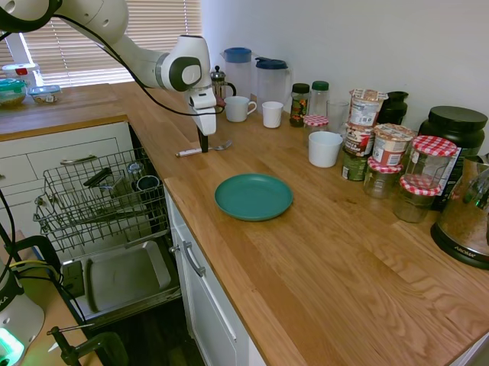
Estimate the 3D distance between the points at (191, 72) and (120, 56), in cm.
17.0
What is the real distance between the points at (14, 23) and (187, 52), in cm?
41.2
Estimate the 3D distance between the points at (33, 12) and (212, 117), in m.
0.479
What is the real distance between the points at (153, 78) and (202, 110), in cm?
14.8
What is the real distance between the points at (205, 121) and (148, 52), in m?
0.226
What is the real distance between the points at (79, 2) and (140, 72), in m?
0.275
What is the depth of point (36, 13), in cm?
39.7
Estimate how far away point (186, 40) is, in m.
0.755
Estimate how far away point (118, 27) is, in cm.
55.7
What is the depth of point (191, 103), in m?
0.831
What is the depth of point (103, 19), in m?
0.529
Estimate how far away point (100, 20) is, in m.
0.528
